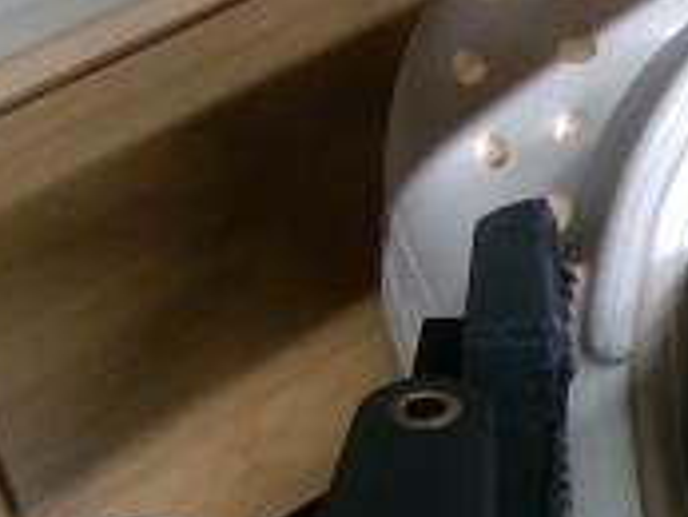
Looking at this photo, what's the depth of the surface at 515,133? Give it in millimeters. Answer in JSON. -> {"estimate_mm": 143}
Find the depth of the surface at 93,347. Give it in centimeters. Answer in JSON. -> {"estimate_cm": 23.5}
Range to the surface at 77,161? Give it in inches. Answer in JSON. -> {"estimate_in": 10.9}
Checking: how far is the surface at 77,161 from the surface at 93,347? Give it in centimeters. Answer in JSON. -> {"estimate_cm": 6.9}
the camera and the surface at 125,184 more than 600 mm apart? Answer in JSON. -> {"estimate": false}
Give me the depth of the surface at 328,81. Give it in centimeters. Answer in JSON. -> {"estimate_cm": 27.7}
